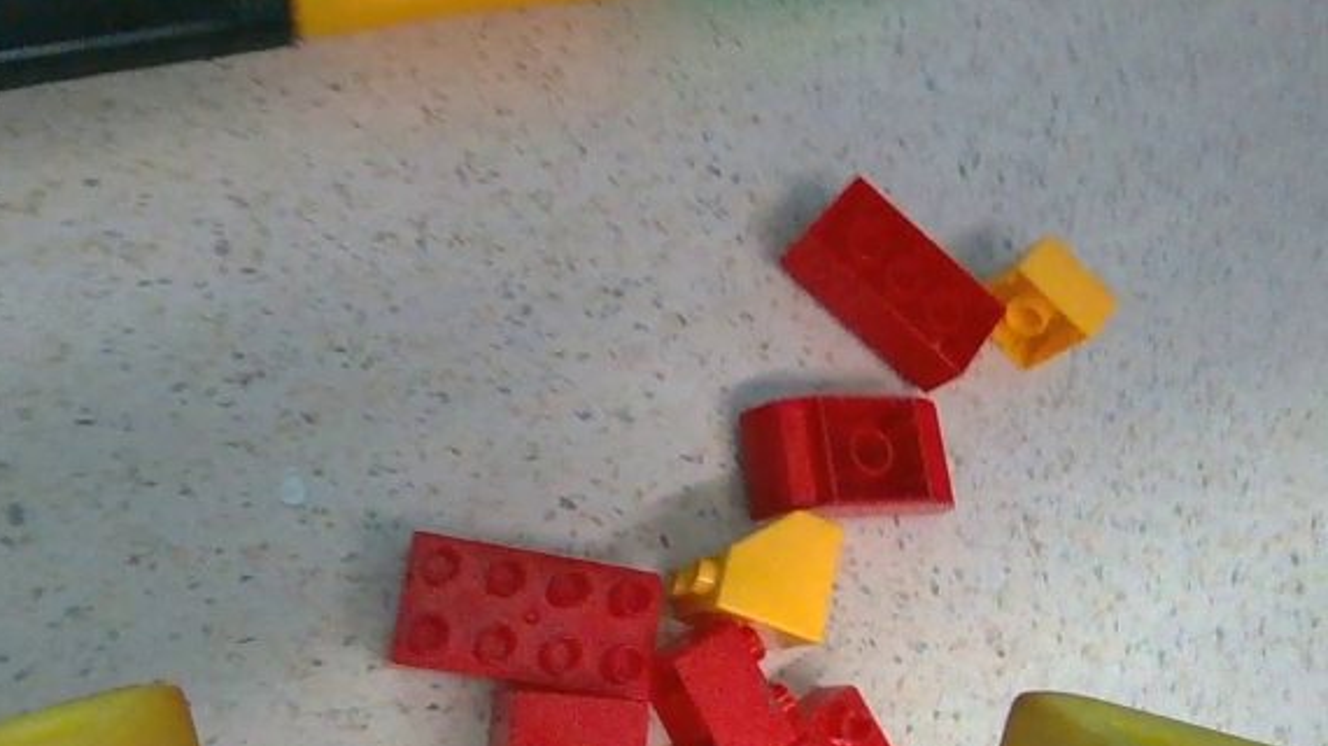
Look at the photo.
If air were blown at the yellow brick near x=1056, y=301 from the photo's middle outward, which way would the yellow brick near x=1056, y=301 be pushed, left or right? -> right
Moving the yellow brick near x=1056, y=301 the greatest distance sideways to touch a side border, which border, right or left, would it touch? -> left
